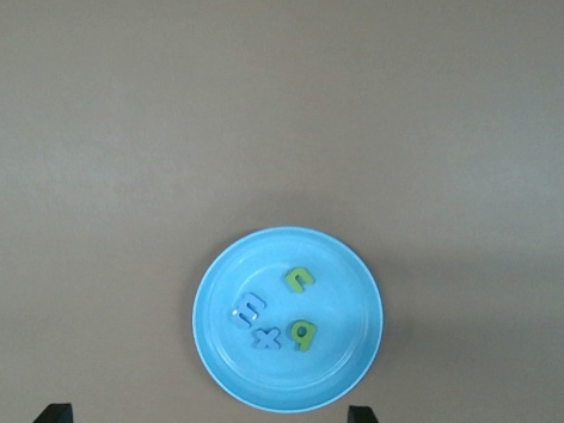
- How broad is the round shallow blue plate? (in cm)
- I'd put it at 19.9 cm.
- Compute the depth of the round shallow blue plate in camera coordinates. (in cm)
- Somewhere near 50.6 cm.
